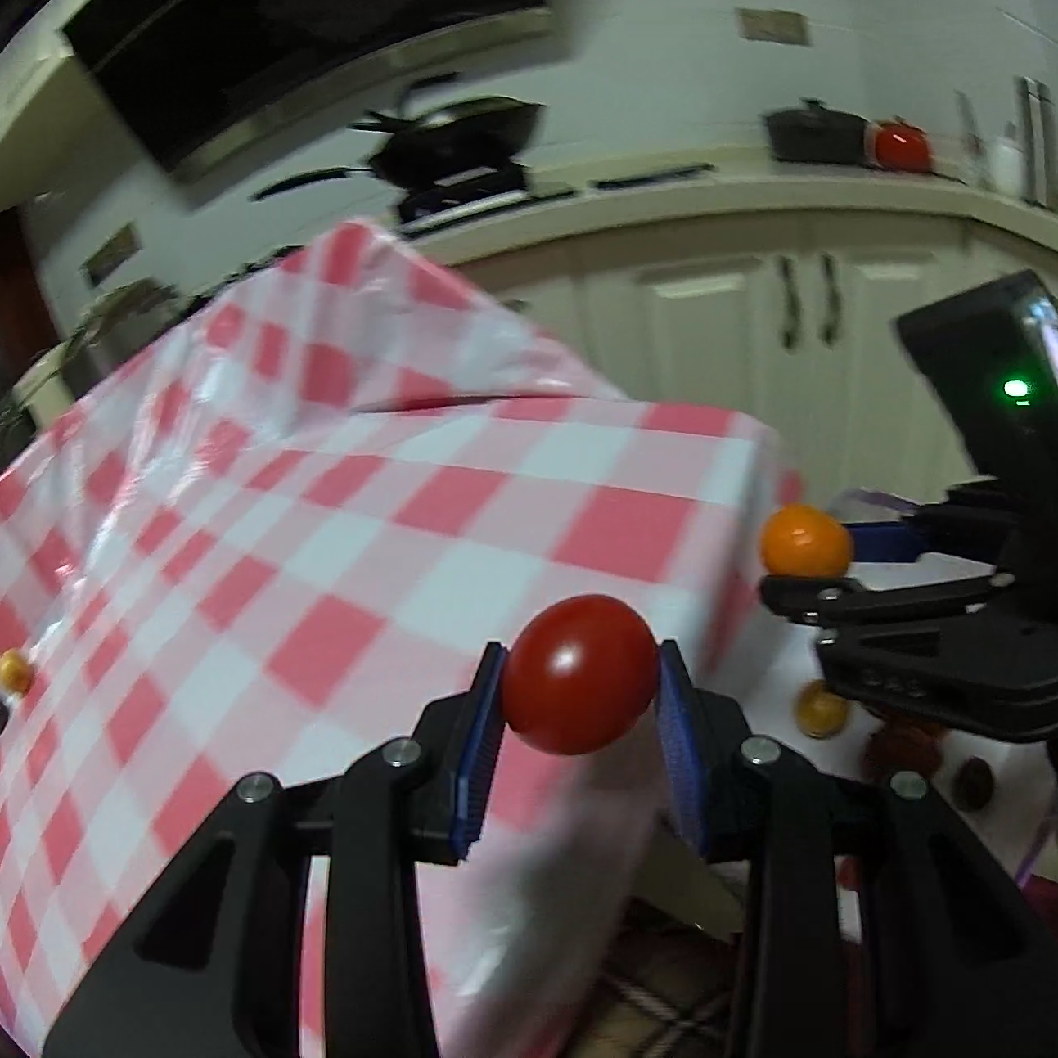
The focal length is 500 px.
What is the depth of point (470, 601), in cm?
21.9
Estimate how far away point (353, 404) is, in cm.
40.5
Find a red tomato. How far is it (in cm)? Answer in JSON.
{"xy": [578, 673], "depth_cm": 10.7}
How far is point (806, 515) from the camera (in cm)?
18.1
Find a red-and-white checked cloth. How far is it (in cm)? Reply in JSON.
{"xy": [324, 518], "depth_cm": 29.9}
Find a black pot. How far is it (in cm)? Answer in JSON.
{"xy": [816, 132], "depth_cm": 66.0}
